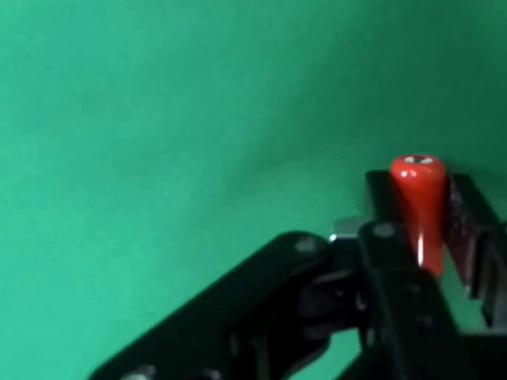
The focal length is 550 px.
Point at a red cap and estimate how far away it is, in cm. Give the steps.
Location: (418, 171)
Endpoints: (413, 154), (442, 258)
Apparent span = √((442 - 413)² + (258 - 154)²) = 108 px
Actual span ≈ 3.4 cm
Distance from the camera = focal length · actual span / apparent span = 550 · 3.4 / 108 = 17.3 cm
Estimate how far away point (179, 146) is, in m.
0.181
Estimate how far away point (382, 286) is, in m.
0.099
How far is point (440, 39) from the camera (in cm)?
16.6
